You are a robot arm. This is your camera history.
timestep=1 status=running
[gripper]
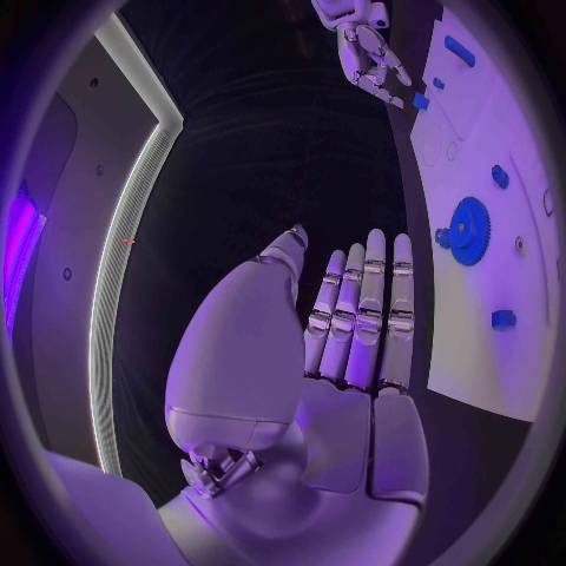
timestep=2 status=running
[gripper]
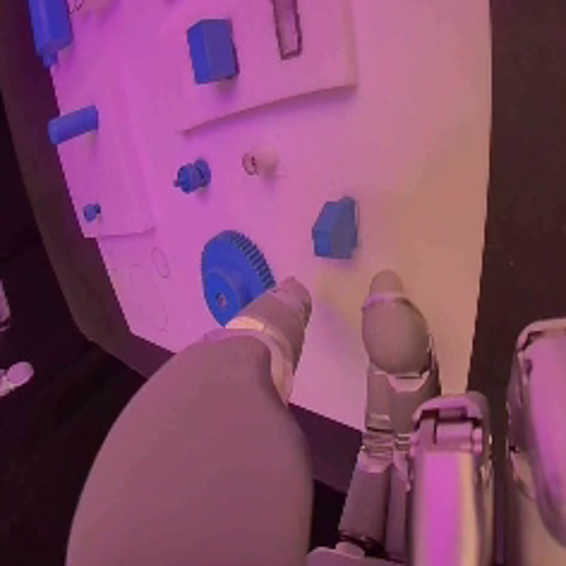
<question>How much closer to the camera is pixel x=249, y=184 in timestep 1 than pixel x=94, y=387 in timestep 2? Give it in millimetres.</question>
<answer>225 millimeters</answer>
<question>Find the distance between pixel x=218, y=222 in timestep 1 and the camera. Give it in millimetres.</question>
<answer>703 millimeters</answer>
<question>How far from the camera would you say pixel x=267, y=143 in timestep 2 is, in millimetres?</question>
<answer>165 millimeters</answer>
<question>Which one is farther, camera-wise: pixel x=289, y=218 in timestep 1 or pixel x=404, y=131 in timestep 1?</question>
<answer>Pixel x=289, y=218 in timestep 1</answer>
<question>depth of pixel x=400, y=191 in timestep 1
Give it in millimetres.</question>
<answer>531 millimeters</answer>
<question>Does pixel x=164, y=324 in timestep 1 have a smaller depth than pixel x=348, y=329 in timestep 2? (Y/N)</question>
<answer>N</answer>
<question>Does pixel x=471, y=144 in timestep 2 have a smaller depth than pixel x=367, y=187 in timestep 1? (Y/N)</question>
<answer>Y</answer>
